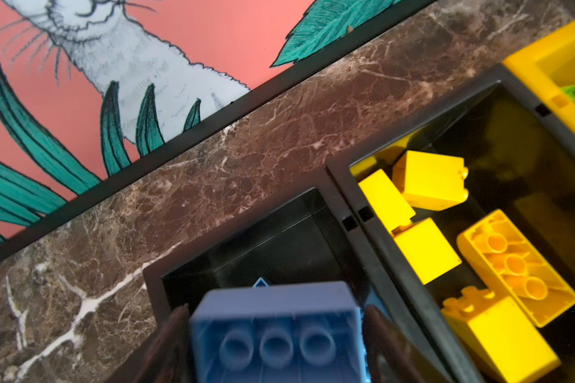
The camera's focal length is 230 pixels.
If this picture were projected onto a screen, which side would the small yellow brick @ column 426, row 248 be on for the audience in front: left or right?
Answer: right
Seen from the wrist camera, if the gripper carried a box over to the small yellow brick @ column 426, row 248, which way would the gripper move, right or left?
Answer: right
